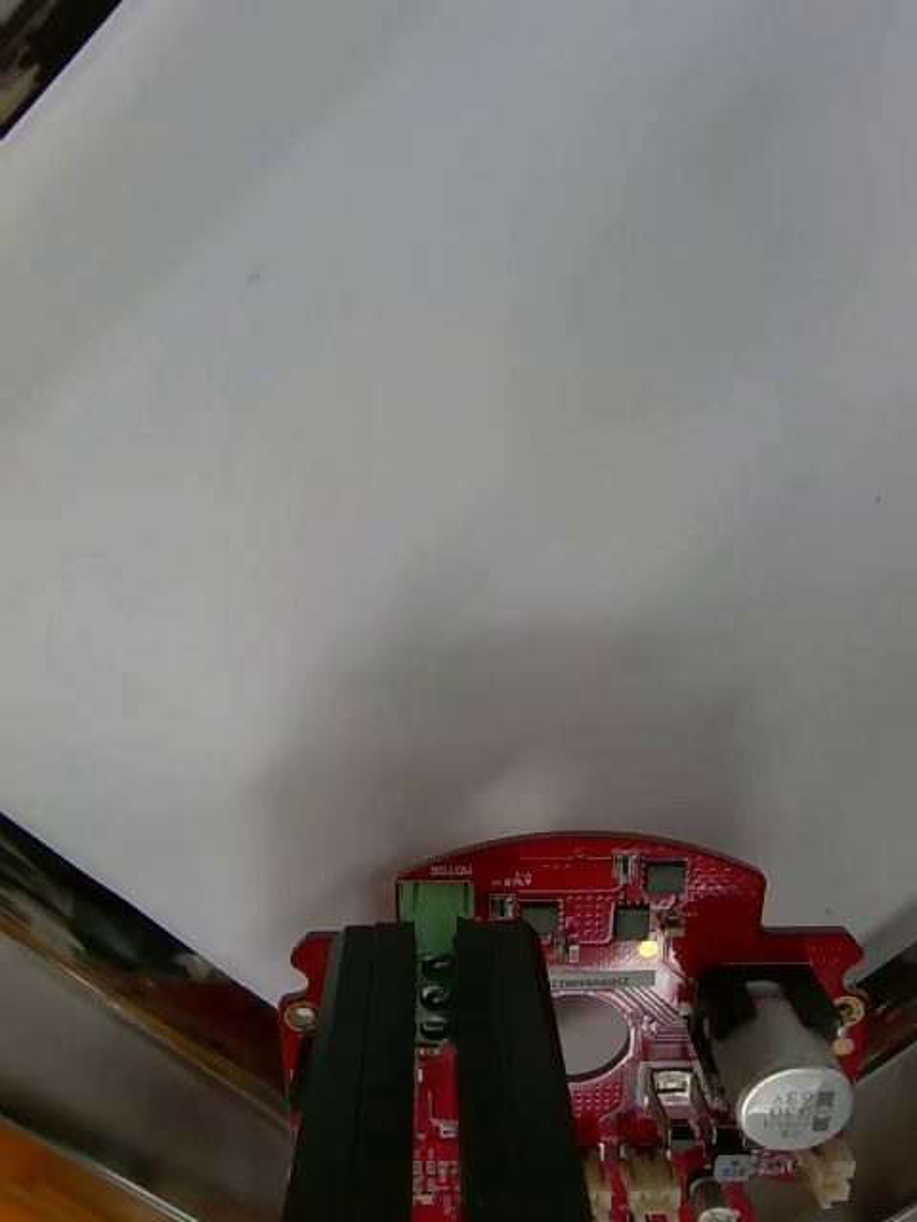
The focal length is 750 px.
Q1. I'm curious how wide the small silver capacitor seen at (774, 1079) is. In cm, please.
A1. 1.6 cm

Q2. What's the distance from my viewpoint to the small silver capacitor seen at (774, 1079), in cm?
A2. 10.2 cm

Q3. Please report the distance between the lens and the red circuit board seen at (715, 909). In cm, please.
A3. 11.8 cm

Q4. Can you measure the red circuit board seen at (715, 909) to the small silver capacitor seen at (774, 1079), in cm?
A4. 2.3 cm

